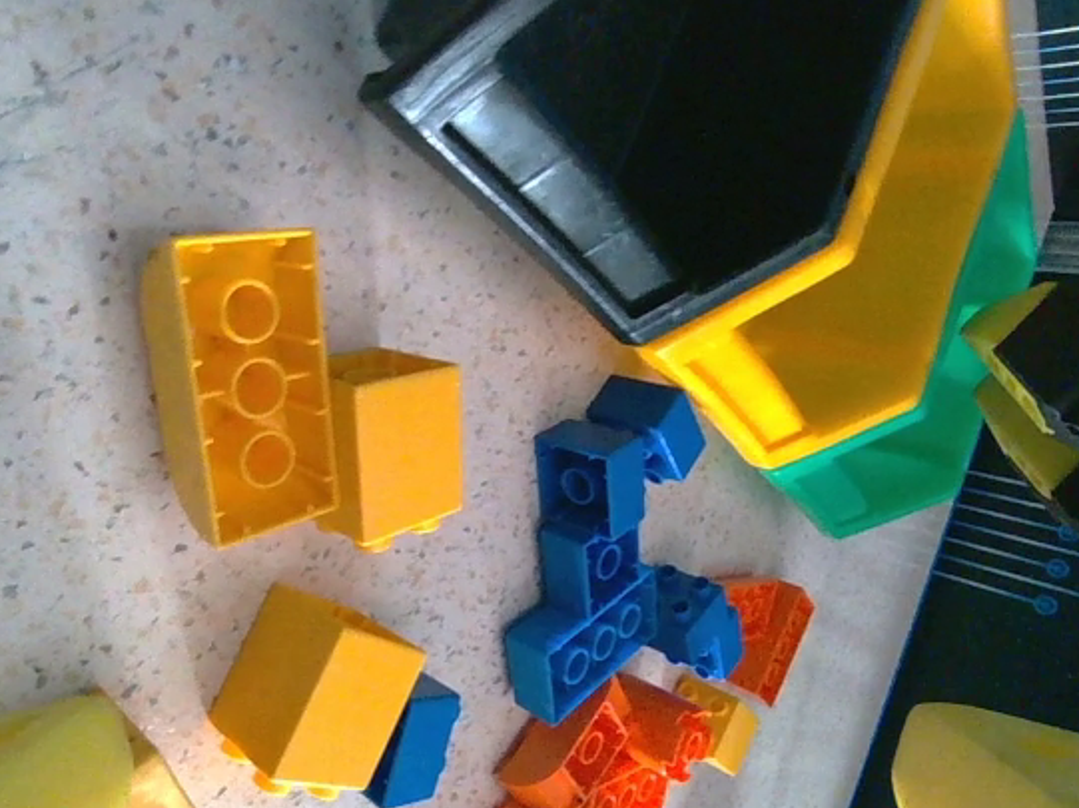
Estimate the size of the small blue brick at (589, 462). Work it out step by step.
True span ≈ 3.6 cm
Edge pixels: (589, 423), (589, 529)
Span in the image = 529 - 423 = 106 px
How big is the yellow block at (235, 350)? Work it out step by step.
True span ≈ 6.3 cm
Edge pixels: (224, 235), (254, 535)
Span in the image = √((254 - 224)² + (535 - 235)²) = 301 px
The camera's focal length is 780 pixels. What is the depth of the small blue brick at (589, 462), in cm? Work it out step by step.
Distance from the camera = focal length × true span / span in the image = 780 × 3.6 / 106 = 26.5 cm
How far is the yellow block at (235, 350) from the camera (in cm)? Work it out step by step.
Distance from the camera = focal length × true span / span in the image = 780 × 6.3 / 301 = 16.3 cm
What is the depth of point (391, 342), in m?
0.212
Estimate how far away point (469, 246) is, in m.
0.225
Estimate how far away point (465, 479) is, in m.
0.246
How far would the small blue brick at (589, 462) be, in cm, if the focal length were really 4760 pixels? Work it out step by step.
Distance from the camera = focal length × true span / span in the image = 4760 × 3.6 / 106 = 161.7 cm
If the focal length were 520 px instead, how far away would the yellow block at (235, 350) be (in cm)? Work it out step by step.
Distance from the camera = focal length × true span / span in the image = 520 × 6.3 / 301 = 10.9 cm
